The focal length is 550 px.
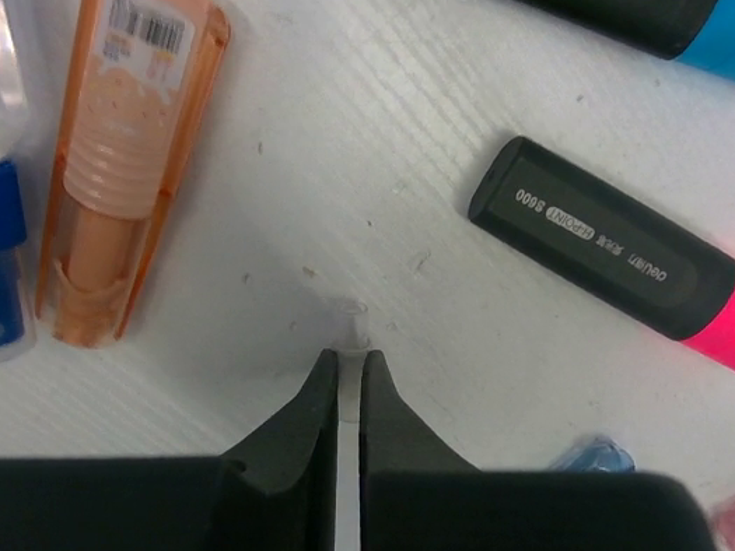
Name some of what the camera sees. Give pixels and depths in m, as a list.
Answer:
- pink-capped highlighter [637,255]: 0.138 m

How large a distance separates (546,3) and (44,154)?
115mm

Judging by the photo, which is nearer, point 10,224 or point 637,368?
point 10,224

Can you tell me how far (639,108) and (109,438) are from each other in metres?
0.167

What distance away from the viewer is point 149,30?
105 millimetres

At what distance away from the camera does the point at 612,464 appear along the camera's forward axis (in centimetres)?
17.0

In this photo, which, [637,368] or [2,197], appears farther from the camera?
[637,368]

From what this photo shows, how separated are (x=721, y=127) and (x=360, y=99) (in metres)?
0.097

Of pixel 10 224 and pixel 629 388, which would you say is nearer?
pixel 10 224

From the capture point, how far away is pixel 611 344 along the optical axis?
0.536ft

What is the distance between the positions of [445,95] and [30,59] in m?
0.089

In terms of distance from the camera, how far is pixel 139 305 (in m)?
0.138

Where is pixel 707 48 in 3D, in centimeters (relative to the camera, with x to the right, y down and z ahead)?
(7.7, -5.1, 12.3)

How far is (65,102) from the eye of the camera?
0.110 metres

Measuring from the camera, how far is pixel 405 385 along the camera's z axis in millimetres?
157

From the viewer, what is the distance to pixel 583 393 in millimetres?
168

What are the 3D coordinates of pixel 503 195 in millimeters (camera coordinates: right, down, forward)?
(32, -19, 130)

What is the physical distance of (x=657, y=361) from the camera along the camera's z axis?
0.552 feet
